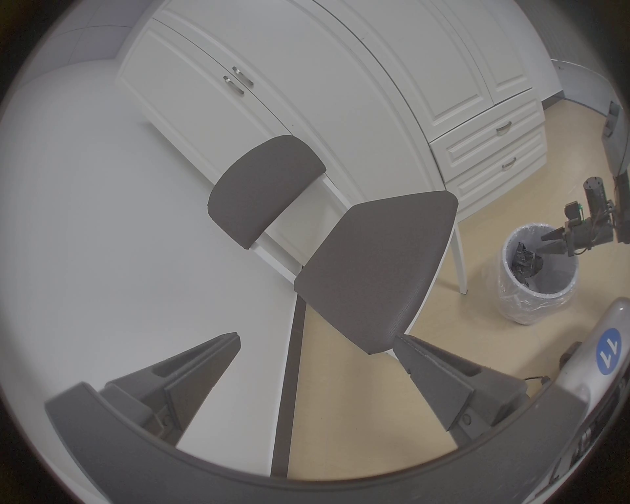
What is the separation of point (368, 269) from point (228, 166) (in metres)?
0.671

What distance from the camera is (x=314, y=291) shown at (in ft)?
1.352

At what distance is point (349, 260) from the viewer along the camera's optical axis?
40.1 cm

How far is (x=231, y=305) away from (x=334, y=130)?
2.716ft

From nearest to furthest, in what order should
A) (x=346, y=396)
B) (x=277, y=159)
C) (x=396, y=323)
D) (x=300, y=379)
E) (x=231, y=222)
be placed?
(x=396, y=323), (x=231, y=222), (x=277, y=159), (x=346, y=396), (x=300, y=379)

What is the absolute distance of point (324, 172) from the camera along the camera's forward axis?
1.827ft

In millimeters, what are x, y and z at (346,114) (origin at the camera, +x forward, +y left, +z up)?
(477, -109, 475)

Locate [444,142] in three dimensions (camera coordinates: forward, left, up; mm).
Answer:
(473, -495, 419)

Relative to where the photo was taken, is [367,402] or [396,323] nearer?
[396,323]

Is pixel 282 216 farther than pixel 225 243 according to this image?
No

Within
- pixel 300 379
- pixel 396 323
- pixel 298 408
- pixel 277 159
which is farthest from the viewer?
pixel 300 379

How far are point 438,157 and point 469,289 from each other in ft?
1.714

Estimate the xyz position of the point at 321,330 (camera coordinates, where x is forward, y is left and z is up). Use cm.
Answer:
(88.7, -3.6, -42.9)

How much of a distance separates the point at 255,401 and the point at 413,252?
30.94 inches

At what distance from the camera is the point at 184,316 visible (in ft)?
1.699

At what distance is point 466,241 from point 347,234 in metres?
0.612

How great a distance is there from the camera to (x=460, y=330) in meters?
0.437

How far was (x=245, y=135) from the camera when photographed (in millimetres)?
536

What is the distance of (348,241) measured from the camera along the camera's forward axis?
462 mm

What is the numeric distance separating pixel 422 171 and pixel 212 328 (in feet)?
3.448

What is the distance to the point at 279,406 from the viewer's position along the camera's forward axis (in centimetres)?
59.1

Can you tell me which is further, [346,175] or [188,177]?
[188,177]

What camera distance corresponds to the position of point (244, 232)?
0.452 m
